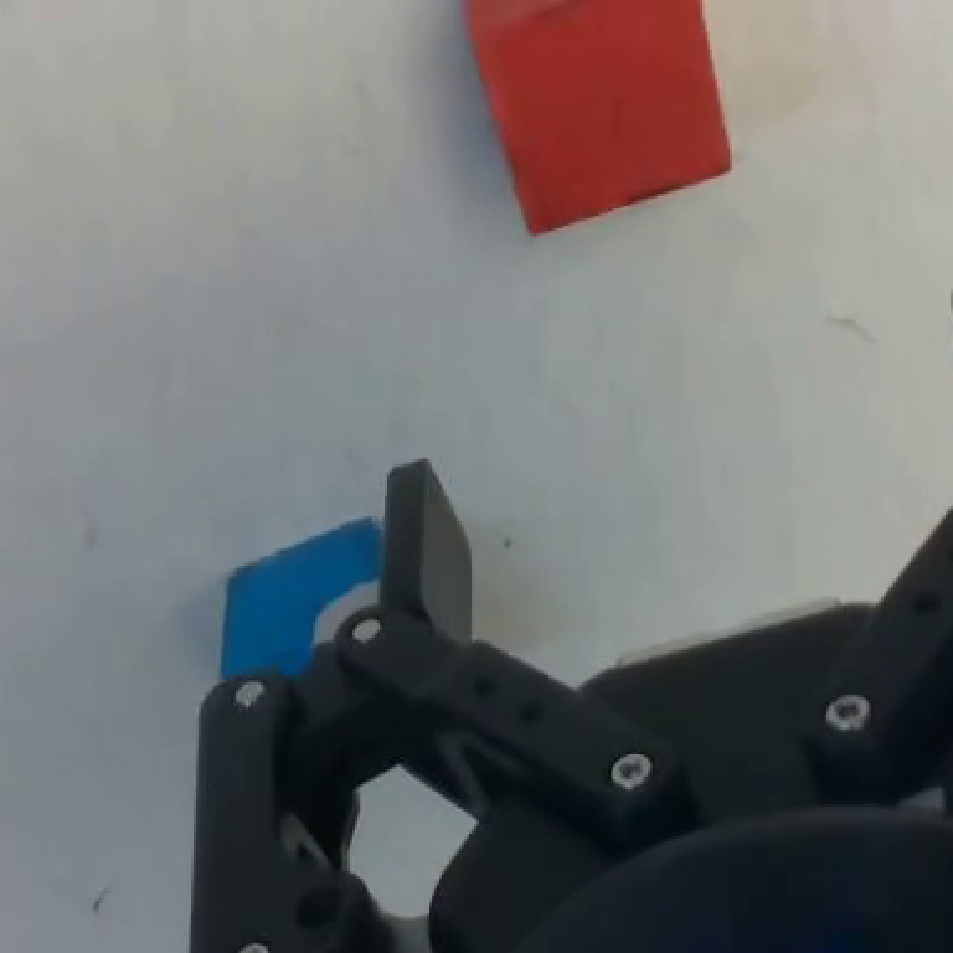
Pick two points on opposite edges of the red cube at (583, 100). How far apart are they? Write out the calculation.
Real size ≈ 4.8 cm
Endpoints: (495, 119), (713, 72)
Size in the image = √((713 - 495)² + (119 - 72)²) = 223 px
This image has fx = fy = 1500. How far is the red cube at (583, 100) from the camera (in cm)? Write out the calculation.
Distance = focal length · real size / size in the image = 1500 · 4.8 / 223 = 32.3 cm
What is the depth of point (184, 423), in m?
0.43
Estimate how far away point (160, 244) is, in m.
0.40
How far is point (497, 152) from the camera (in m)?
0.39
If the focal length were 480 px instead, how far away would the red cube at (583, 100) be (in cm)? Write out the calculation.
Distance = focal length · real size / size in the image = 480 · 4.8 / 223 = 10.3 cm
